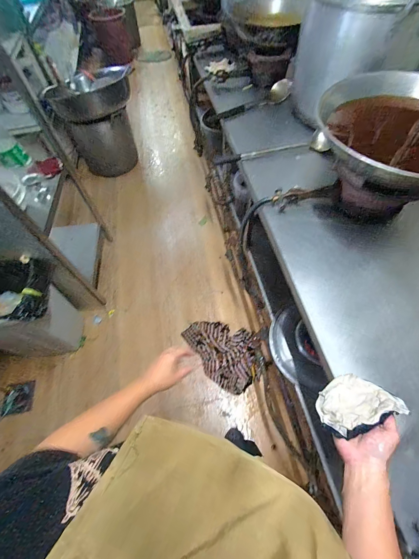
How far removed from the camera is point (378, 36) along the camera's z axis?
0.80m

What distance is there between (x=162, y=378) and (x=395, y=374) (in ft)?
1.80

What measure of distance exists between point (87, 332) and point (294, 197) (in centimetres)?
134.6

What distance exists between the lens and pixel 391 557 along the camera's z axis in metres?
0.32

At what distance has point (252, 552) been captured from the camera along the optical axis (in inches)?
7.32

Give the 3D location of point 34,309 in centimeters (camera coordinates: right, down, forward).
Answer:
(-70.0, 12.0, 101.3)

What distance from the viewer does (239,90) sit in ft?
4.61

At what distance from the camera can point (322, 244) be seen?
2.681ft

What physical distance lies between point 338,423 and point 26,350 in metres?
1.51

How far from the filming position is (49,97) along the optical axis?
1.71 meters

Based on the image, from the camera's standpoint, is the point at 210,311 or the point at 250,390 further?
the point at 210,311

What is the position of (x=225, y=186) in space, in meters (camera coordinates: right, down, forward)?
(0.100, -0.567, 1.543)

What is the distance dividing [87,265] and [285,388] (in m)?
1.56

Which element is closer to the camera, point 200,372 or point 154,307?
point 200,372

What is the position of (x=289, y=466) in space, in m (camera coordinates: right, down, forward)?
(0.366, 0.858, 1.159)

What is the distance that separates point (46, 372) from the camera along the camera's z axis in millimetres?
1424

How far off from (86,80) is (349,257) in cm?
237.2

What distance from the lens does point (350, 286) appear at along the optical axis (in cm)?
72.6

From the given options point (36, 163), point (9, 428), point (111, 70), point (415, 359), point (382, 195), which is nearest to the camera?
point (415, 359)

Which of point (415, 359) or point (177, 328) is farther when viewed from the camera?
point (177, 328)

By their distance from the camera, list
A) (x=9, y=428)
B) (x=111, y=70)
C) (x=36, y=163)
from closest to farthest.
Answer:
(x=36, y=163)
(x=9, y=428)
(x=111, y=70)

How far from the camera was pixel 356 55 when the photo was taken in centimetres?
87.3

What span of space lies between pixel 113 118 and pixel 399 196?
2131 millimetres
